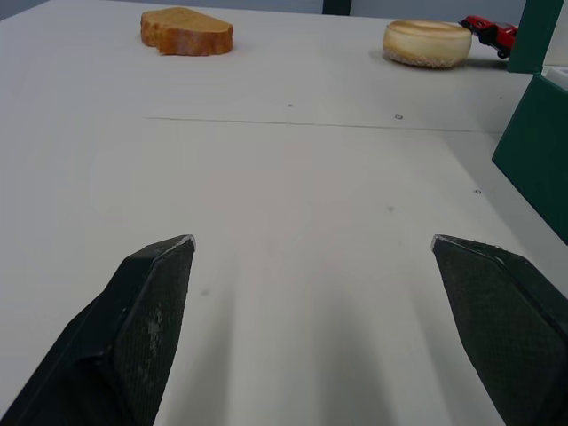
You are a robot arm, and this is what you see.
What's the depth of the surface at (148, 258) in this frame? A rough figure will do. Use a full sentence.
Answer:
The surface at (148, 258) is at a depth of 3 in.
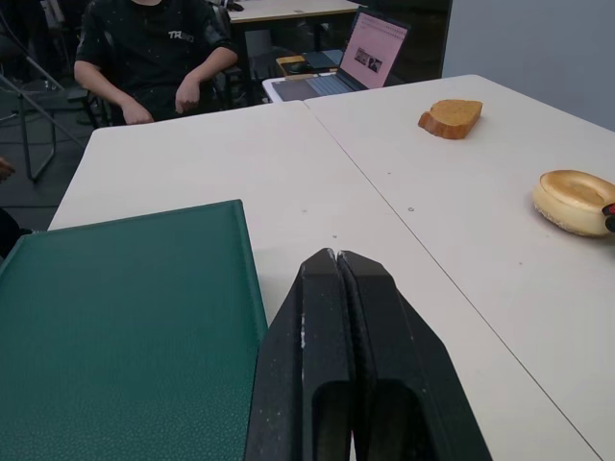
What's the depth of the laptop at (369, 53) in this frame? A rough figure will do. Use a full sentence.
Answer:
The laptop at (369, 53) is at a depth of 43 in.
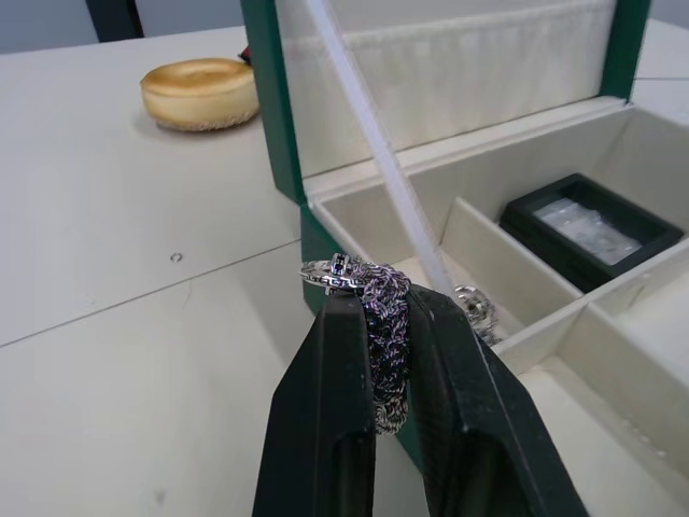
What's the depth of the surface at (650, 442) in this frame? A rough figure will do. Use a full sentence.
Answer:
The surface at (650, 442) is at a depth of 6 in.
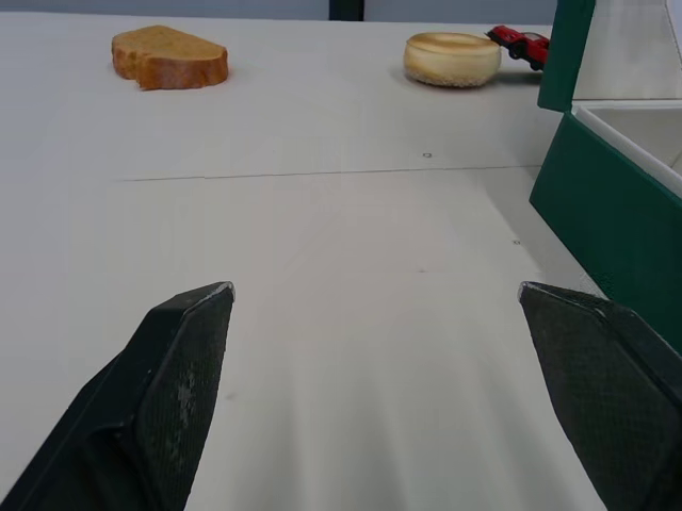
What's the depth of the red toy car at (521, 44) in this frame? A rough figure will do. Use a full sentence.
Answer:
The red toy car at (521, 44) is at a depth of 15 in.
